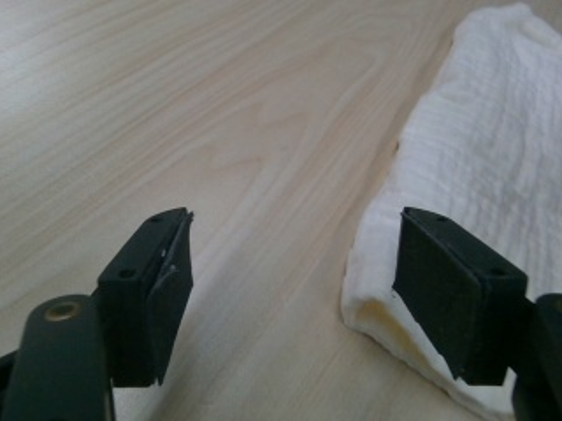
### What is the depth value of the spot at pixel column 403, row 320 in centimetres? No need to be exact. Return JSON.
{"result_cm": 11}

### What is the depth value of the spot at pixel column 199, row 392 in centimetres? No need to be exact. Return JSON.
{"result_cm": 13}

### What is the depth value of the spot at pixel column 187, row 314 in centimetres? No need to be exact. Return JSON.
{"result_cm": 14}

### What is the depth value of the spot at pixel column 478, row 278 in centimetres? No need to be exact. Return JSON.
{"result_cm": 7}

